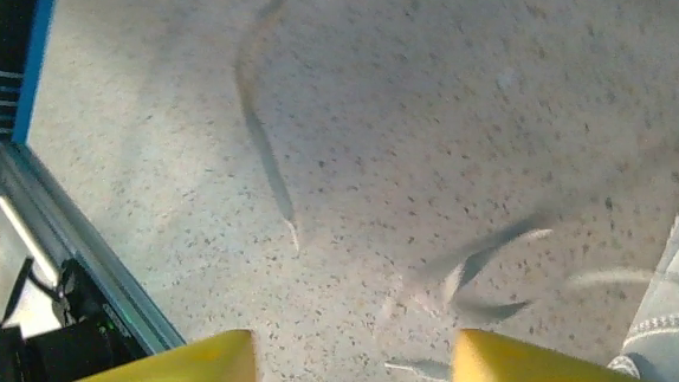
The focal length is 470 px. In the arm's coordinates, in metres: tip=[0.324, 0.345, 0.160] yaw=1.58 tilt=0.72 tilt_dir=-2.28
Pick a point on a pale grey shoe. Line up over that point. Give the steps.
Pale grey shoe: at (673, 347)
Going straight down, the gripper lands at: (530, 251)
Error right in the image ≈ 0.055 m
Error up in the image ≈ -0.014 m
Image right, in the arm's axes = (cos(yaw), sin(yaw)) = (cos(1.58), sin(1.58)) = (-0.009, 1.000)
Image up, in the arm's axes = (-sin(yaw), cos(yaw)) = (-1.000, -0.009)
Move = error right × image right + error up × image up = 0.055 × (-0.009, 1.000) + (-0.014) × (-1.000, -0.009) = (0.014, 0.055) m
Target = tip + move = (0.324, 0.345) + (0.014, 0.055) = (0.338, 0.400) m
Distance to move = √(0.014² + 0.055²) = 0.057 m
Lined up already (within 0.02 m)? 0.057 ≥ 0.02, so no
